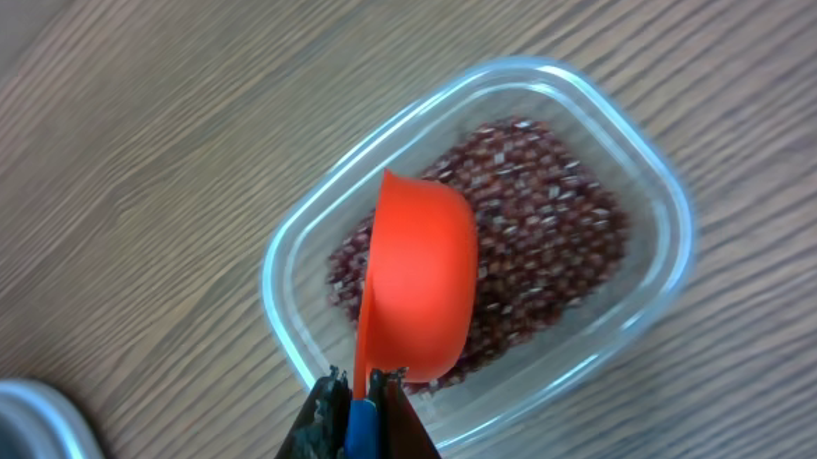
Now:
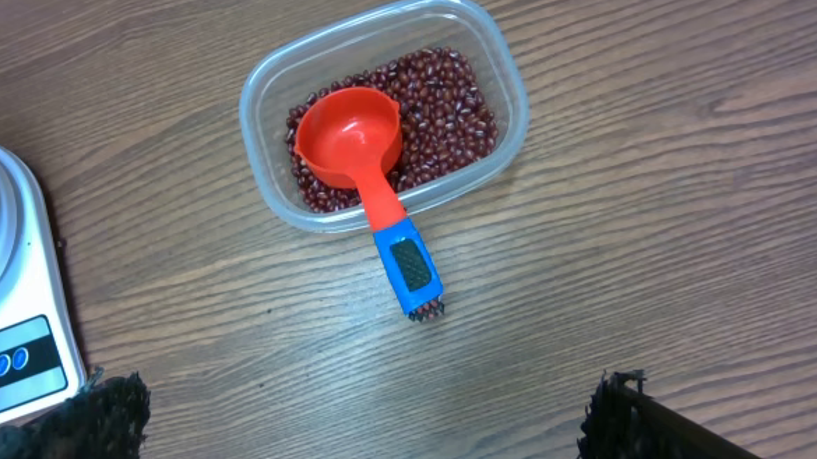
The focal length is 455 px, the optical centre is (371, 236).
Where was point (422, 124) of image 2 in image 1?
[511, 231]
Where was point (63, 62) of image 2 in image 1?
[64, 259]
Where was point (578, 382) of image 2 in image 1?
out of view
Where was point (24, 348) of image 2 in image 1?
out of view
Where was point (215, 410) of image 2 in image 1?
out of view
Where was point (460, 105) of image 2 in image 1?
[556, 190]
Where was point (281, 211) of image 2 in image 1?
hidden
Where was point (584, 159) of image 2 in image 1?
[758, 197]
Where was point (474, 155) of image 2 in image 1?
[604, 259]
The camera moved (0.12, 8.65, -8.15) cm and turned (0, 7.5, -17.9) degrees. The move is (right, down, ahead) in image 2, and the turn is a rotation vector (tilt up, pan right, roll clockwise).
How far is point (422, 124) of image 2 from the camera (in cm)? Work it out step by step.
In image 1: (511, 231)
Lens distortion: small
Corrected for the turn = (511, 231) rotated by (0, -7.5, 17.9) degrees = (444, 264)
Shift in y = 264 - 124 = 140 px
Pixels from centre = 264 - 236 = 28 px
Depth = (focal length * move down - pixels from centre * move ahead) / shift = (455 * 8.65 - 28 * (-8.15)) / 140 = (3935.75 - (-228.2)) / 140 = 4163.95 / 140 = 29.7 cm
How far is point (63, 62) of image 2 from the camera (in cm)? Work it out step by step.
In image 1: (64, 259)
Lens distortion: small
Corrected for the turn = (64, 259) rotated by (0, -7.5, 17.9) degrees = (-22, 146)
Shift in x = -22 - 63 = -85 px
Pixels from centre = -22 - 371 = -393 px
Depth = (focal length * move right - pixels from centre * move ahead) / shift = (455 * 0.12 - (-393) * (-8.15)) / (-85) = (54.6 - 3202.95) / (-85) = -3148.35 / (-85) = 37.0 cm
